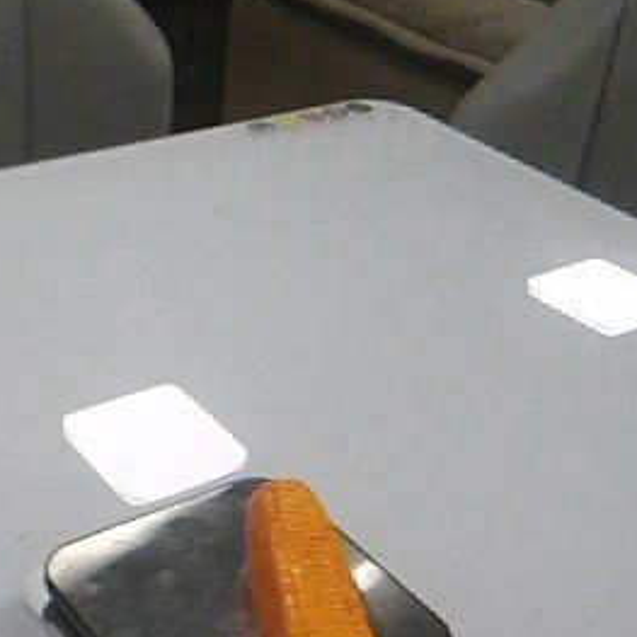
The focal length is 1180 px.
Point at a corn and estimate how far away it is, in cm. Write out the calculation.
Pixel: (316, 628)
Endpoints: (259, 625), (360, 591)
Apparent span = sqrt((360 - 259)**2 + (625 - 591)**2) = 107 px
Actual span ~ 4.1 cm
Depth = focal length * actual span / apparent span = 1180 * 4.1 / 107 = 45.2 cm
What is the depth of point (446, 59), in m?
1.61
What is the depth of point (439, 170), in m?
0.99
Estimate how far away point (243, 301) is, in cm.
79.4
